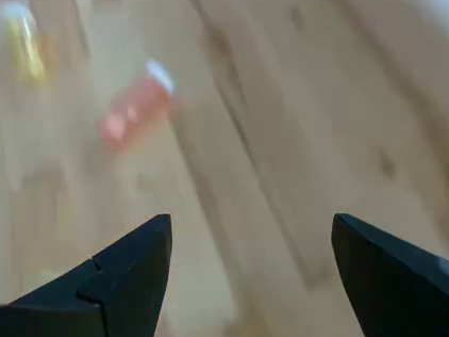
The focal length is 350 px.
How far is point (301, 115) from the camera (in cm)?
24.8
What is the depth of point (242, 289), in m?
0.210
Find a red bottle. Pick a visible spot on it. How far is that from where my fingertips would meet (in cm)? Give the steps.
Where the fingertips would meet: pixel (261, 231), depth ≈ 10.9 cm
Red bottle: pixel (135, 111), depth ≈ 25.6 cm
Ahead = object depth - fingertip depth = 25.6 - 10.9 = 14.7 cm
Right of the fingertips ≈ -7.9 cm
Down from the fingertips ≈ -6.4 cm
Total distance = sqrt(ahead^2 + right^2 + down^2) = sqrt(14.7^2 + (-7.9)^2 + (-6.4)^2) = 17.9 cm
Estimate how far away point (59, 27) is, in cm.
30.7
